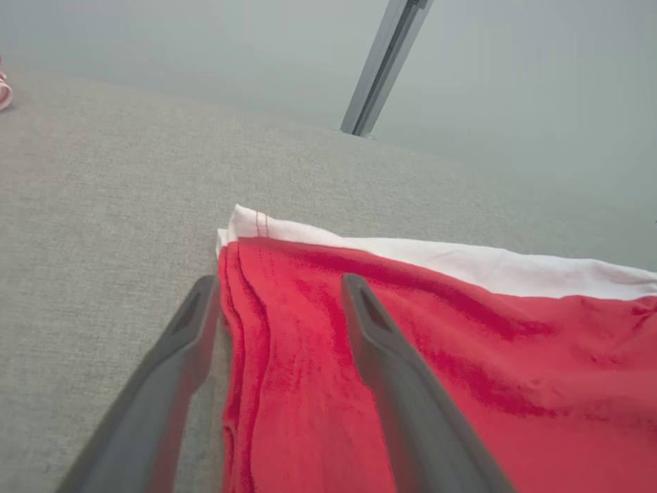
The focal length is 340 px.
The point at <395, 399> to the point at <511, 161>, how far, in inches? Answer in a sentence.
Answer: The Euclidean distance from the point at <395, 399> to the point at <511, 161> measures 34.9 inches.
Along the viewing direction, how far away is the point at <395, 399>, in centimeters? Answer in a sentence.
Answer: The estimated depth of the point at <395, 399> from the camera is 7.2 centimeters.
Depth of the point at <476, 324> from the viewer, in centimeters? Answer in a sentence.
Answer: The z-distance from the camera to the point at <476, 324> is 19.5 centimeters.
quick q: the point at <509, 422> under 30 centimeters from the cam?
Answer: yes
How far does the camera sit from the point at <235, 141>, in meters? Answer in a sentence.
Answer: The depth of the point at <235, 141> is 0.284 meters.
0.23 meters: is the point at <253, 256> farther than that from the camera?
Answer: no
